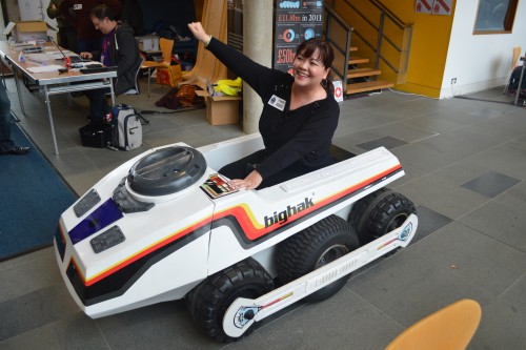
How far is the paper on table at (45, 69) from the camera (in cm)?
393.2
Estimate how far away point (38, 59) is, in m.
4.488
